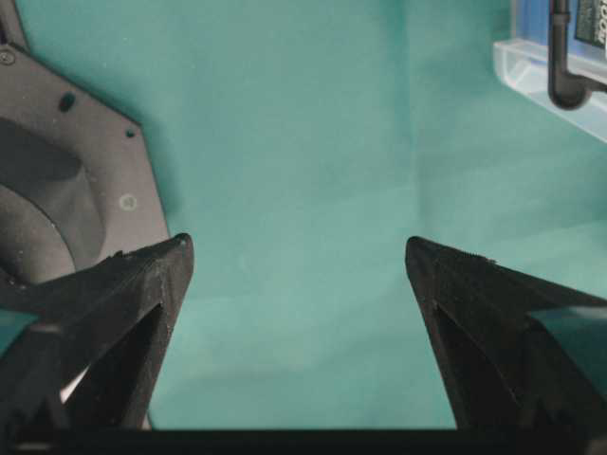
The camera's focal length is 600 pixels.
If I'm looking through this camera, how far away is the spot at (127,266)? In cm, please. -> 13 centimetres
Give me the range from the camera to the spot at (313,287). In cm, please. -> 46 centimetres
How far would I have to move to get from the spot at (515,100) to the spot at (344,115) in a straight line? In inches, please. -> 5 inches
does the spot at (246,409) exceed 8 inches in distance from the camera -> Yes
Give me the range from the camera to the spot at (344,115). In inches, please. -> 16 inches
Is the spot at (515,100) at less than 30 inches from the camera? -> Yes
